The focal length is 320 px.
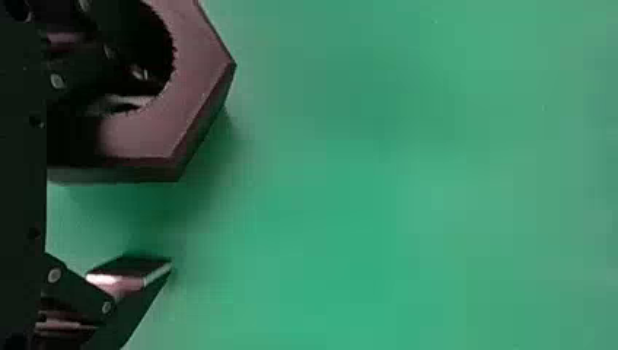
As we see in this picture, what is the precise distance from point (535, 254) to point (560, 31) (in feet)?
0.712

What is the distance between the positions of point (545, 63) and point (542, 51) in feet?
0.038

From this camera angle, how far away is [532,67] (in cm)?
29.0

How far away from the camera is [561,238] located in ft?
0.915

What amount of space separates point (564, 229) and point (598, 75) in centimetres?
16.4

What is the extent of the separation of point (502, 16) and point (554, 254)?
0.222m

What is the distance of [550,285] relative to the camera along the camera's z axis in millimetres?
269

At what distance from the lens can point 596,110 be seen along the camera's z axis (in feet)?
0.997

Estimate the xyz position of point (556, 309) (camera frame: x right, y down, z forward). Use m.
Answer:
(0.211, 0.114, 0.268)

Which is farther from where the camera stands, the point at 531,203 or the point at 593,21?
the point at 593,21

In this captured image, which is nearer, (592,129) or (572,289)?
(572,289)

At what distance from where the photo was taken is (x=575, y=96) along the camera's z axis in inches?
11.75

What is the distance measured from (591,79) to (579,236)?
156 mm

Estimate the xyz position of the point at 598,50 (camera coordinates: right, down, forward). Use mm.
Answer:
(292, -130, 316)

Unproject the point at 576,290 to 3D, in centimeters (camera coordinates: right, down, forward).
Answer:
(23.5, 10.0, 27.5)

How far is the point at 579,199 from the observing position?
28.8cm

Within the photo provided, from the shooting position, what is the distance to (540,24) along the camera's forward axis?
297 millimetres

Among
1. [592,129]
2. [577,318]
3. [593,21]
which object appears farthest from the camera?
[593,21]

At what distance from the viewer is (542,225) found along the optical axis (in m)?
0.276

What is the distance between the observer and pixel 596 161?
297 mm

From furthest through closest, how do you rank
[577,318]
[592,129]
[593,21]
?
[593,21]
[592,129]
[577,318]

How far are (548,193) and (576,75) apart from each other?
123 mm
